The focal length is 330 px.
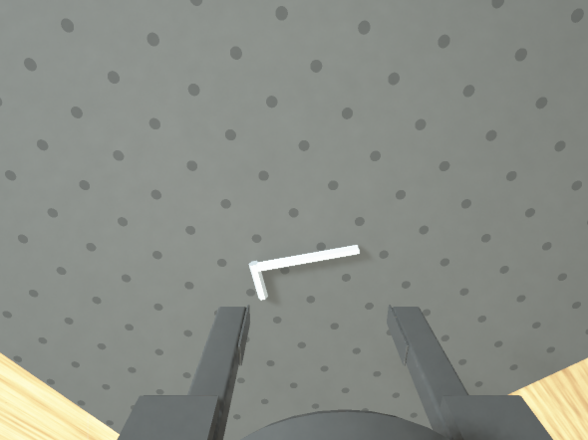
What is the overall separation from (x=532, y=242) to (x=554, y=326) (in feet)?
0.230

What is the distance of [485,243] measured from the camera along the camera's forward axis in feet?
0.625

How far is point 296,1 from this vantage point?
5.63 inches

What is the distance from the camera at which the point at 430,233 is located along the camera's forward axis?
18.8cm

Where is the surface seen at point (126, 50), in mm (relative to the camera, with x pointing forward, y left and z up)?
(151, 78, 79)

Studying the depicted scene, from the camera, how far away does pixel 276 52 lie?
151mm

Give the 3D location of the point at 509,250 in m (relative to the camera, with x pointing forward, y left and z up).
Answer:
(0.192, -0.129, -0.018)

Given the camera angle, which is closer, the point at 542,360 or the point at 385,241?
the point at 385,241

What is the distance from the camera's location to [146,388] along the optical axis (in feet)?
0.776

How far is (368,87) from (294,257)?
99mm

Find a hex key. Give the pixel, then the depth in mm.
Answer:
(294, 261), 189 mm

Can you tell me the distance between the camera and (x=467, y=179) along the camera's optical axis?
0.575 feet

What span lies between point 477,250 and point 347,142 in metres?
0.103

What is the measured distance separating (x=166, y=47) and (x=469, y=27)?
0.140 metres

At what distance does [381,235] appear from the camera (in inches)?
7.42

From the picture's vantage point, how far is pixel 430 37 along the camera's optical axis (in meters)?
0.148
